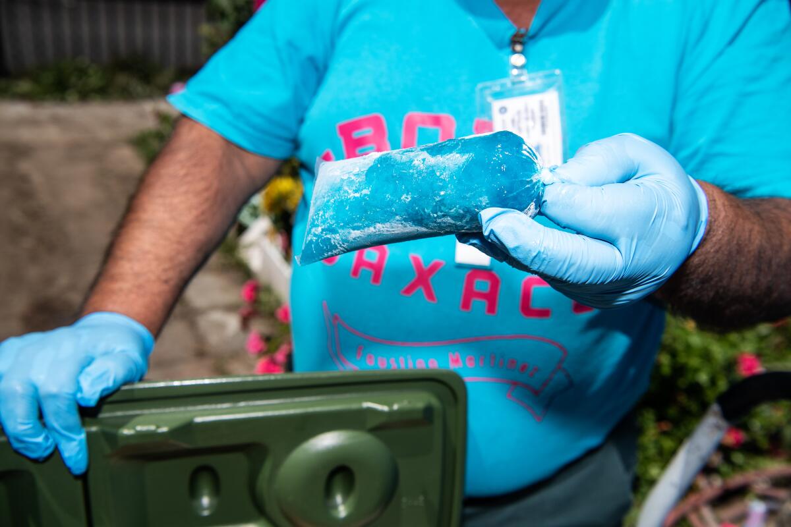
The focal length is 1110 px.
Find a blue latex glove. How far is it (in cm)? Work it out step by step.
Location: (605, 224)
Edges: (460, 240), (704, 195)
Size in pixels = √((704 - 460)² + (240 - 195)²) = 248 px
Actual size ≈ 16.6 cm
Depth = focal length · actual size / size in pixels = 1110 · 16.6 / 248 = 74.3 cm
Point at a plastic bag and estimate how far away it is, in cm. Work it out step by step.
Location: (418, 193)
Edges: (308, 219), (538, 162)
Size in pixels = √((538 - 308)² + (219 - 162)²) = 237 px
Actual size ≈ 15.8 cm
Depth = focal length · actual size / size in pixels = 1110 · 15.8 / 237 = 74.0 cm
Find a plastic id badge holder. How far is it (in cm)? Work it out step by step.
Location: (527, 110)
Edges: (491, 80), (565, 147)
Size in pixels = √((565 - 491)² + (147 - 80)²) = 100 px
Actual size ≈ 7.7 cm
Depth = focal length · actual size / size in pixels = 1110 · 7.7 / 100 = 85.5 cm
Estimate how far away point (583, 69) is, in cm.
85.6
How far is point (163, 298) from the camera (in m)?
0.924
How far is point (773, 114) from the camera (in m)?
0.838
